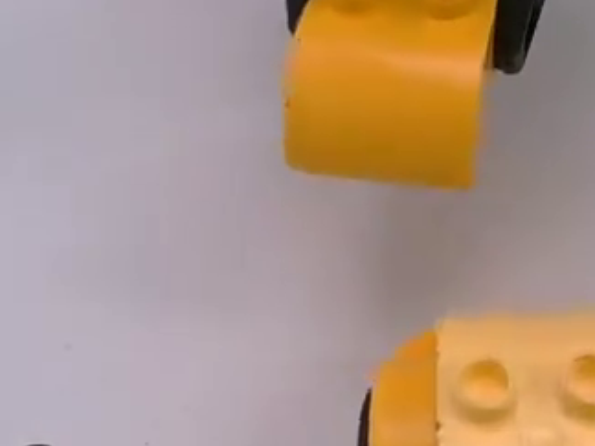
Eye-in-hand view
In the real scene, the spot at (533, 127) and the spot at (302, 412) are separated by 4.1 in, point to point.
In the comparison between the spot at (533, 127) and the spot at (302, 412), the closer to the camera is the spot at (302, 412).
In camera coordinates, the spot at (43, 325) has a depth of 7.7 in.
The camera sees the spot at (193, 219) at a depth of 8.1 in.
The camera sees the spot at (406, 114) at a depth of 4.4 in.
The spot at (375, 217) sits 7.5 in from the camera.
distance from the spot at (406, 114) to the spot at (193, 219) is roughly 4.2 in
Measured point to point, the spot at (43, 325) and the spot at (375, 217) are 3.5 in apart.
